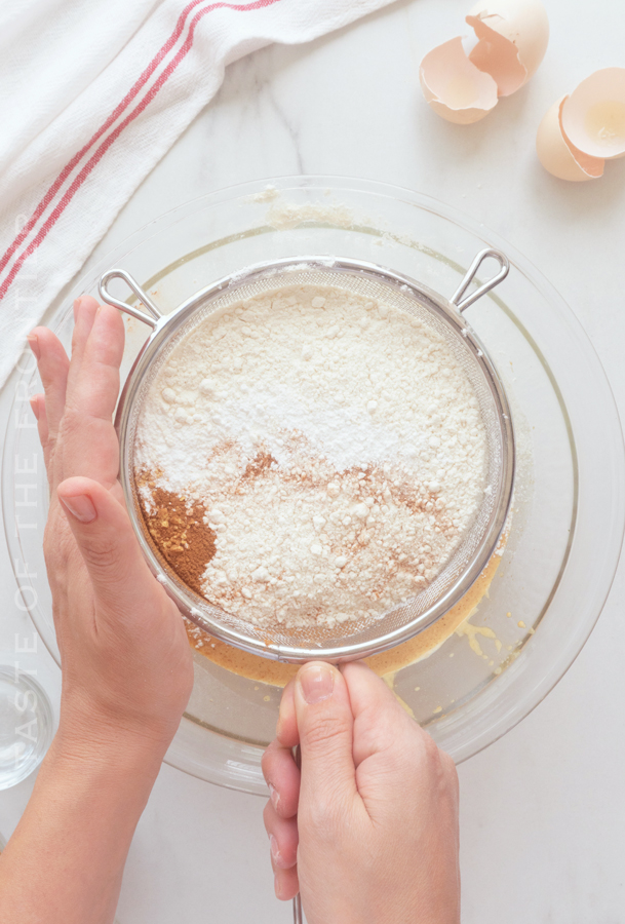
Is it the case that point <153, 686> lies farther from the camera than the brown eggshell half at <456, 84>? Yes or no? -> no
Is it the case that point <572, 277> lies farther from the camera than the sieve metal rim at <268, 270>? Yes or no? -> yes
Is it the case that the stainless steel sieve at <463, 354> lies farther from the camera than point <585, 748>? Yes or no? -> no
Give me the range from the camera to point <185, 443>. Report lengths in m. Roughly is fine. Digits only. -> 0.35
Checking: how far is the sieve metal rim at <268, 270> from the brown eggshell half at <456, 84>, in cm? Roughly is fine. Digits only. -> 14
